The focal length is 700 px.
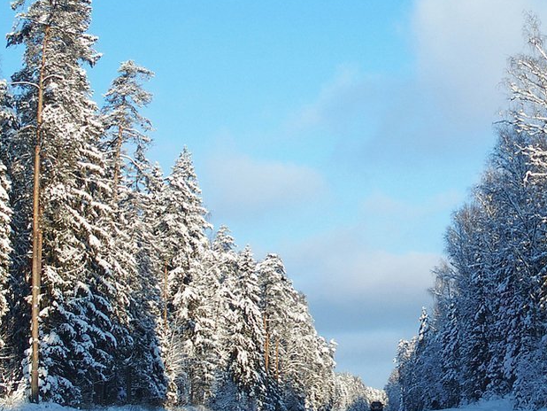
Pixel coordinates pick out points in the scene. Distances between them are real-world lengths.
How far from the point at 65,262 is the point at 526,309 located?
2269cm

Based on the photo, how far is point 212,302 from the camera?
58005 millimetres

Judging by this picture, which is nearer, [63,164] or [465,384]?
[63,164]

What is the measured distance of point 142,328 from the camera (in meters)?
42.7

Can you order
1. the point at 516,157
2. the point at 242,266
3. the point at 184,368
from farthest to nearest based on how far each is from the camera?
the point at 242,266 > the point at 184,368 > the point at 516,157

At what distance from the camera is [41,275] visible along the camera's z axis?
3271cm

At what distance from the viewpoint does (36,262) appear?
1210 inches

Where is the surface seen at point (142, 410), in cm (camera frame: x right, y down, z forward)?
(-713, 1126, 3974)

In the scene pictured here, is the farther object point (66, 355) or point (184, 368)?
point (184, 368)

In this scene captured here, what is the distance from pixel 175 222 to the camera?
50215 millimetres

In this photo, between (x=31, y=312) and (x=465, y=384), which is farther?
(x=465, y=384)

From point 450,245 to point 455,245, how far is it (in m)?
0.68

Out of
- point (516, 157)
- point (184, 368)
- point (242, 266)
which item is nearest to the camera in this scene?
point (516, 157)

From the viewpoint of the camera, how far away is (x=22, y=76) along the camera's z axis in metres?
32.5

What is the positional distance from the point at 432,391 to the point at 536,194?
46491 millimetres

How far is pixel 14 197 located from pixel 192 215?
46.3 feet

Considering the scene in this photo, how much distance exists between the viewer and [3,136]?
3826 cm

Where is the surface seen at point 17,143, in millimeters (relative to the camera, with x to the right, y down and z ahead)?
(-11317, -2782, 32191)

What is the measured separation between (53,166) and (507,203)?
2072 centimetres

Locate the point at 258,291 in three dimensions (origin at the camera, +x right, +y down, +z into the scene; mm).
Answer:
(-1425, 8220, 67743)

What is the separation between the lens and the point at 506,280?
37.9 m

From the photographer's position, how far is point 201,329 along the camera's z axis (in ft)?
167

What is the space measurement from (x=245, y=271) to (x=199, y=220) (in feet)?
55.8
